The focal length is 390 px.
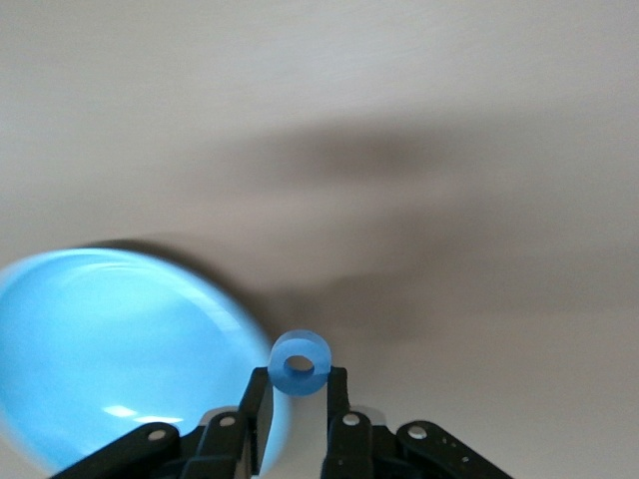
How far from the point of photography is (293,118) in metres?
0.199

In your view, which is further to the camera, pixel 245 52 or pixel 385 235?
pixel 385 235

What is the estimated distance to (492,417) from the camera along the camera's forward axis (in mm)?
252

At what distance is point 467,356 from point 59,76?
280 millimetres

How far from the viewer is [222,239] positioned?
0.739 ft

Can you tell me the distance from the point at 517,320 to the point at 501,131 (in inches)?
4.34

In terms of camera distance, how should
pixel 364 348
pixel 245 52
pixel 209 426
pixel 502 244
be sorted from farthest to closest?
pixel 364 348 > pixel 502 244 > pixel 245 52 > pixel 209 426

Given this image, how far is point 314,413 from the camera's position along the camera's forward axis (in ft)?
0.866

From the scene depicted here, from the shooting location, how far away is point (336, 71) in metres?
0.189

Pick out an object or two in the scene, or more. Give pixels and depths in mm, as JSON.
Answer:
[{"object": "blue plate", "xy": [110, 349], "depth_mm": 253}]

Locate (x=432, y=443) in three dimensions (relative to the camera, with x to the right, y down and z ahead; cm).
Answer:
(3.0, 5.4, 10.4)

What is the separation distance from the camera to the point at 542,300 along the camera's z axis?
22.1 cm

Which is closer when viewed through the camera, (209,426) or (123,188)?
(209,426)

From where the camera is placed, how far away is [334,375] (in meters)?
0.151

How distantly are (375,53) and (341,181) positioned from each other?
0.064 meters

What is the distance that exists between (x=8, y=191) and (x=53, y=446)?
0.179m

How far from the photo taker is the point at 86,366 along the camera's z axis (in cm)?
25.9

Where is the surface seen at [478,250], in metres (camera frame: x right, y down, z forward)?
(0.087, 0.004, 0.214)
